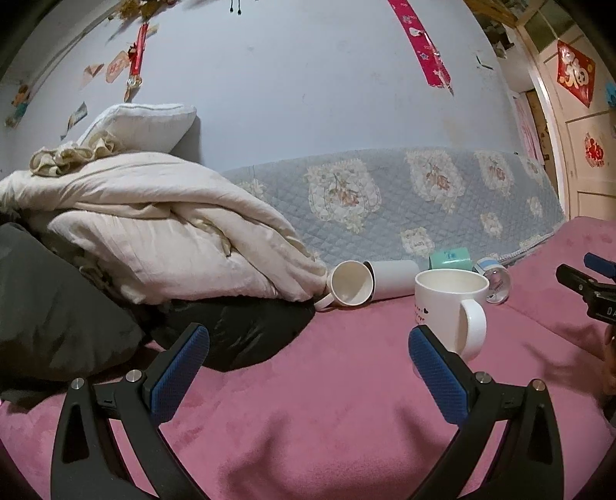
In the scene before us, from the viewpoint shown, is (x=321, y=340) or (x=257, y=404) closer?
(x=257, y=404)

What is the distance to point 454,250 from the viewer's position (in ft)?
1.43

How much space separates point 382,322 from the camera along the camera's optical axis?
0.35 meters

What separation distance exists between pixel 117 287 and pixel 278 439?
299 millimetres

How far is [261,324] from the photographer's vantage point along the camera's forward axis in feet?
1.01

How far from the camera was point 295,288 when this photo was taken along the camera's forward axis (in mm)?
376

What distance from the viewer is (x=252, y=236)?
1.120 feet

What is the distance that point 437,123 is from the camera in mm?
642

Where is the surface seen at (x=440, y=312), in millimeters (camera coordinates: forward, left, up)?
(176, -115, -48)

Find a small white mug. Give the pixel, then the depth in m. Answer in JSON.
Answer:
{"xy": [350, 284], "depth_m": 0.428}

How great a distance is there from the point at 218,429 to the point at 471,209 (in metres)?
0.77

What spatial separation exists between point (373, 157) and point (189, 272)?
0.55 metres

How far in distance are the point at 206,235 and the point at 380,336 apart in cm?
28.0

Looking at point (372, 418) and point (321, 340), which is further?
point (321, 340)

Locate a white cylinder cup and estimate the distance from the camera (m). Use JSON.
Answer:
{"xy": [394, 278], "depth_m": 0.423}

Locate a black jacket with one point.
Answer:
(57, 308)

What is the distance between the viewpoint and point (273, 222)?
1.267ft

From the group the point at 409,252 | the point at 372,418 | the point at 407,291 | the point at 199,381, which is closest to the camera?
the point at 372,418

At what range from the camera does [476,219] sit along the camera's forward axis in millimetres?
565

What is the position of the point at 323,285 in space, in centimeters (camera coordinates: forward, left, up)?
(42.2, -3.0, -5.1)
